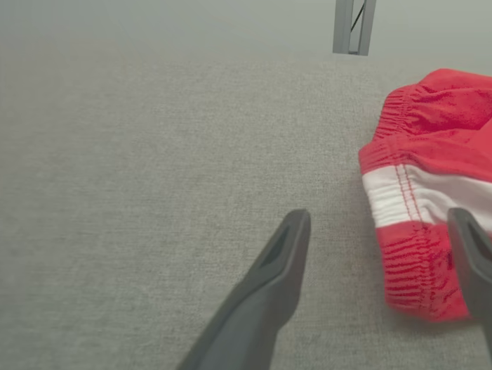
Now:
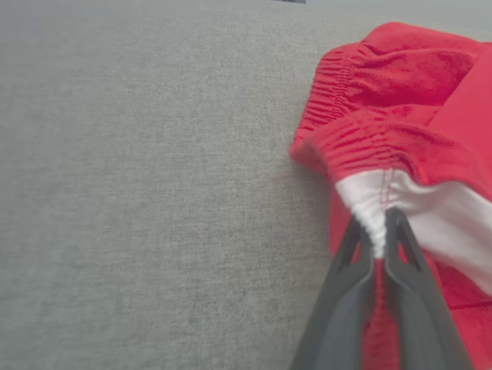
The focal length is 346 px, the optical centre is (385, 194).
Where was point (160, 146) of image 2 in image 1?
[269, 155]
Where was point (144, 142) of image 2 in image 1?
[258, 152]
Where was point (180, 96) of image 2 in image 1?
[281, 122]
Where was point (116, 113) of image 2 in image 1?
[238, 132]
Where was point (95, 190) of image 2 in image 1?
[227, 181]
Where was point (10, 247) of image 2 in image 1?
[173, 212]
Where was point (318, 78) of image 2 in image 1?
[385, 110]
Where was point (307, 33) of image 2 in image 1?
[373, 78]
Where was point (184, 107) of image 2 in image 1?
[284, 130]
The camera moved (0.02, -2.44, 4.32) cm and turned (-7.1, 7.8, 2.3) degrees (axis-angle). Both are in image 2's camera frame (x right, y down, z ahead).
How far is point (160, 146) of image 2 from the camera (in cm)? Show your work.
In image 1: (269, 155)
Lens distortion: small
With the camera's turn undone = (269, 155) rotated by (7.1, -7.8, -2.3) degrees = (208, 113)
Parallax in x = 208 - 160 = 48 px
Pixels from centre = 208 - 385 = -177 px
Depth = (focal length × move right - pixels from centre × move ahead) / parallax = (346 × 0.02 - (-177) × 4.32) / 48 = (6.92 - (-764.64)) / 48 = 771.56 / 48 = 16.1 cm
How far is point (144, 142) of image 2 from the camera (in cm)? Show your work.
In image 1: (258, 152)
Lens distortion: small
With the camera's turn undone = (258, 152) rotated by (7.1, -7.8, -2.3) degrees = (195, 110)
Parallax in x = 195 - 144 = 51 px
Pixels from centre = 195 - 385 = -190 px
Depth = (focal length × move right - pixels from centre × move ahead) / parallax = (346 × 0.02 - (-190) × 4.32) / 51 = (6.92 - (-820.8)) / 51 = 827.72 / 51 = 16.2 cm
